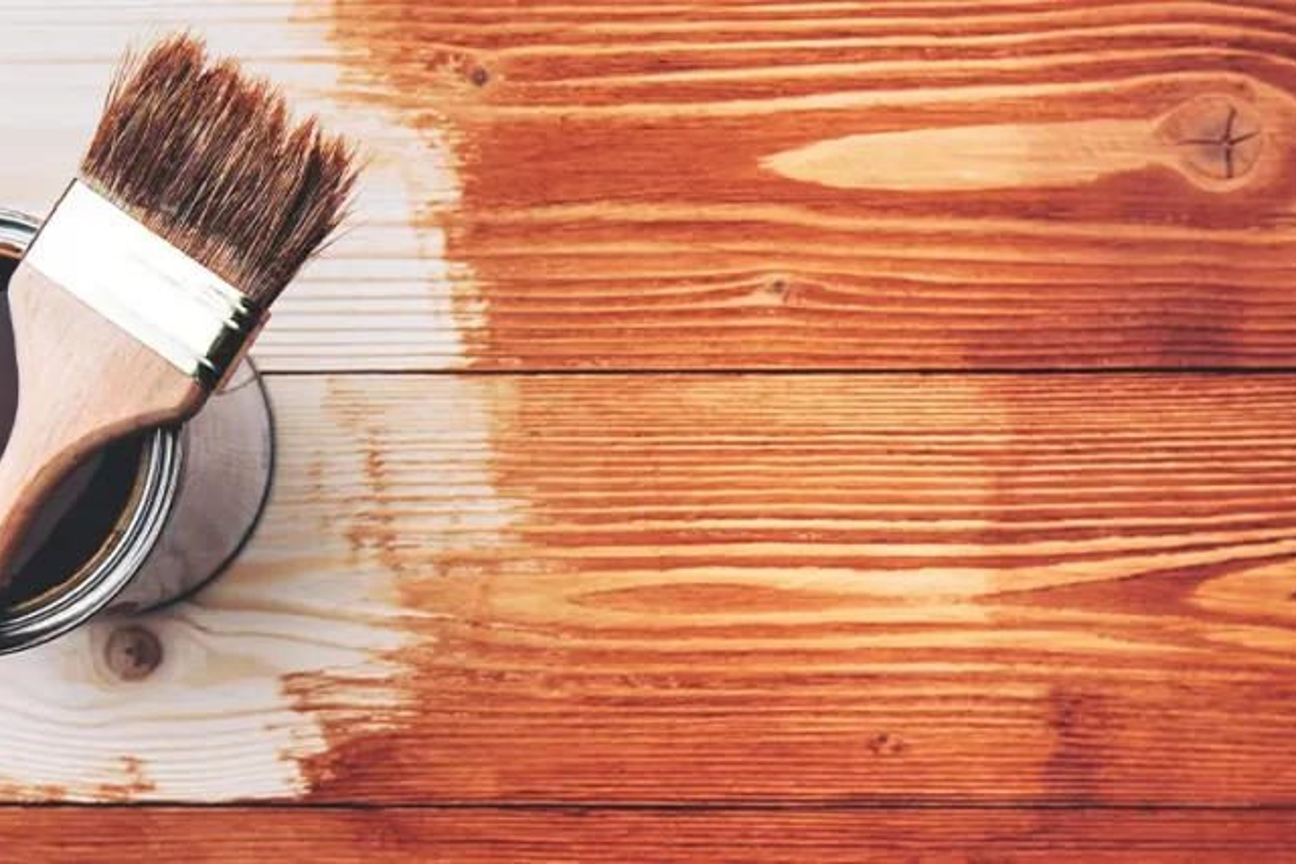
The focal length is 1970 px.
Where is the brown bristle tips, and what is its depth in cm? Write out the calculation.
Position in the image: (219, 164)
Edges: (112, 81), (322, 245)
Size in pixels = sqrt((322 - 112)**2 + (245 - 81)**2) = 266 px
Real size ~ 6.6 cm
Depth = focal length * real size / size in pixels = 1970 * 6.6 / 266 = 48.9 cm
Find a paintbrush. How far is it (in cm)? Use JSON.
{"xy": [110, 338], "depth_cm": 46.7}
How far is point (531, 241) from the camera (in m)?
0.61
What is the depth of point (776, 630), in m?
0.61
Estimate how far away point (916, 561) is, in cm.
61.3
